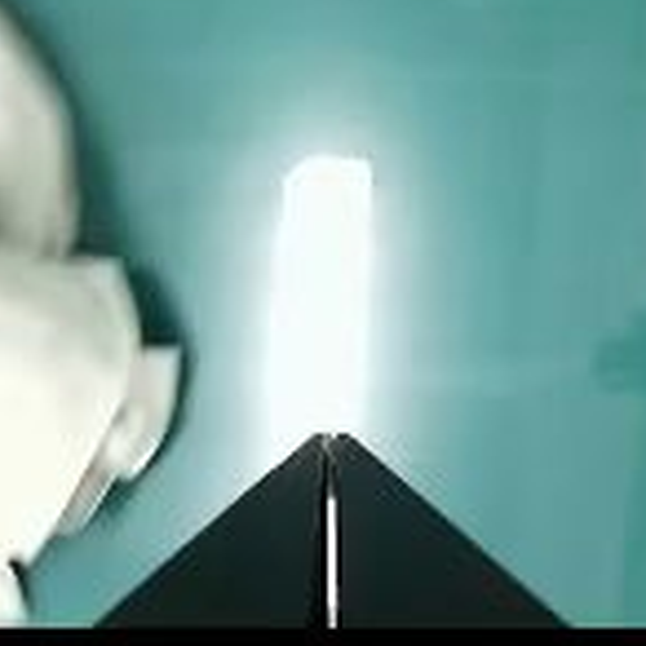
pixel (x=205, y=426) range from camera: 46 cm
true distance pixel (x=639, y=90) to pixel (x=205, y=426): 23 cm
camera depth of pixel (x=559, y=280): 41 cm
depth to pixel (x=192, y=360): 46 cm
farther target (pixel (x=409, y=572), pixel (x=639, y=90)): pixel (x=639, y=90)
